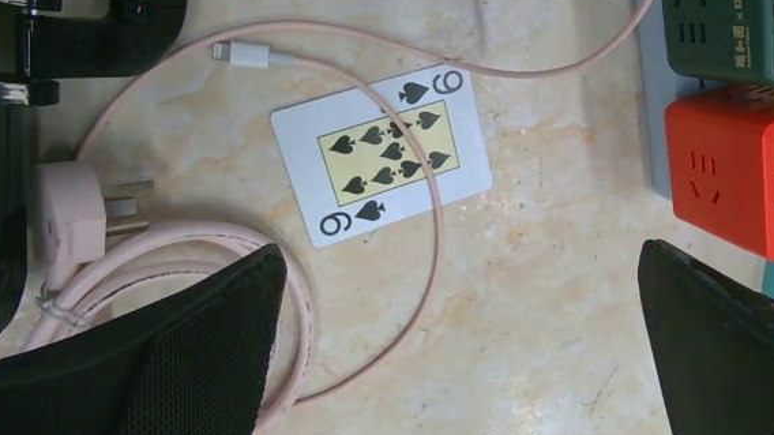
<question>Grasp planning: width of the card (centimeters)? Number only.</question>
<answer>5.5</answer>
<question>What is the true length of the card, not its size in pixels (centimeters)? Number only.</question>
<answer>8.6</answer>
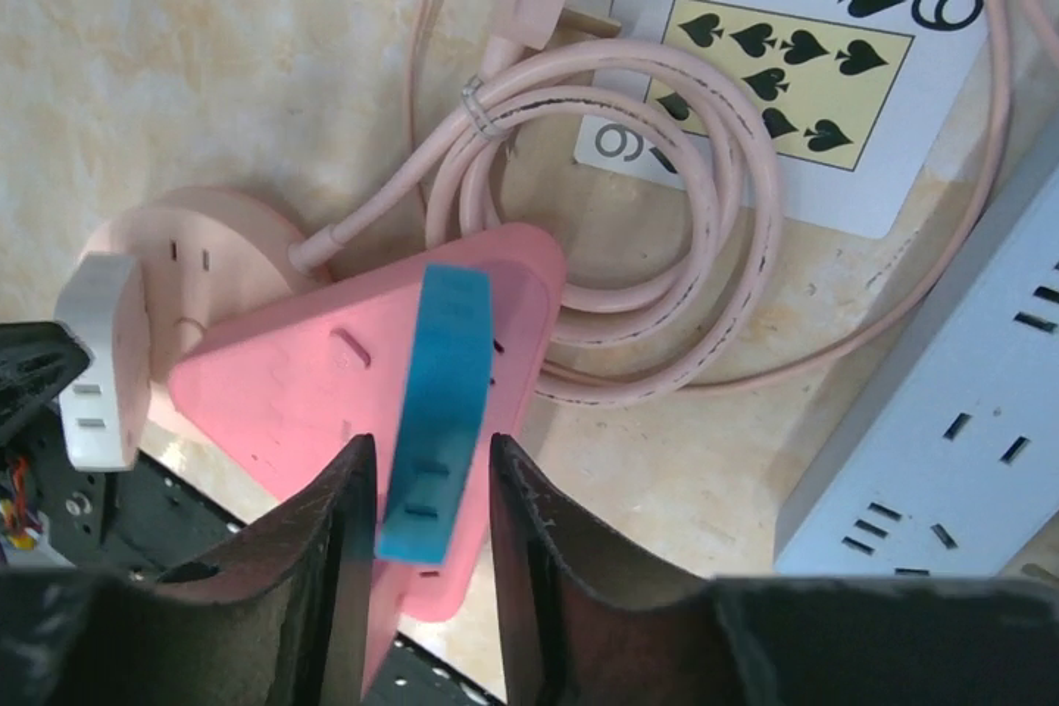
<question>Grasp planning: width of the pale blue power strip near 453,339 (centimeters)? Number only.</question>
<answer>1.6</answer>
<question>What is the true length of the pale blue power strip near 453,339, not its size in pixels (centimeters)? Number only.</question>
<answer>6.8</answer>
